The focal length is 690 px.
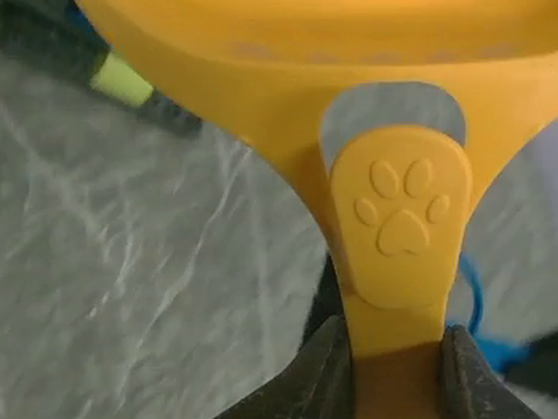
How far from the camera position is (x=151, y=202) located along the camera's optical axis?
0.488 metres

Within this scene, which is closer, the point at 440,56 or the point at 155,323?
the point at 440,56

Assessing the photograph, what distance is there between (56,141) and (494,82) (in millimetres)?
384

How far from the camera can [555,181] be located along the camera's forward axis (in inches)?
31.47

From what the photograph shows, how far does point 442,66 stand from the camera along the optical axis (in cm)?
11.2

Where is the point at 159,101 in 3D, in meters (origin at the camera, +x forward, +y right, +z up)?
(0.487, -0.075, 0.070)

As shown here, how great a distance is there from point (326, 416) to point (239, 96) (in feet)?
0.177

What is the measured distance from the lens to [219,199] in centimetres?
52.0

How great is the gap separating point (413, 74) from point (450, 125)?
0.42 inches

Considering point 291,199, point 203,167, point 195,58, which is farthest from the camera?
point 291,199

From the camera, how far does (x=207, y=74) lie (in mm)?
118

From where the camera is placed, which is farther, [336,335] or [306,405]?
[336,335]

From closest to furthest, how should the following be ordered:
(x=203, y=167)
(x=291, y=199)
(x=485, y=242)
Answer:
(x=203, y=167) < (x=291, y=199) < (x=485, y=242)

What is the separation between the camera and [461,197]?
114 millimetres

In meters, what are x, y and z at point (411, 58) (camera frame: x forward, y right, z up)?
(0.116, 0.022, 0.025)

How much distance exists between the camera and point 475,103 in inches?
4.43

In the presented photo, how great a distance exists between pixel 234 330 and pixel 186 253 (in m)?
0.066

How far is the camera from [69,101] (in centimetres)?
46.5

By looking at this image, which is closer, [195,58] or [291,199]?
[195,58]

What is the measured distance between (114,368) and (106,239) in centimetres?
8.1

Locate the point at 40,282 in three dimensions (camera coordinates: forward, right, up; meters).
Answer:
(0.438, -0.135, -0.043)

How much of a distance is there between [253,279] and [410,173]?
421 mm

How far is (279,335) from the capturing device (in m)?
0.534
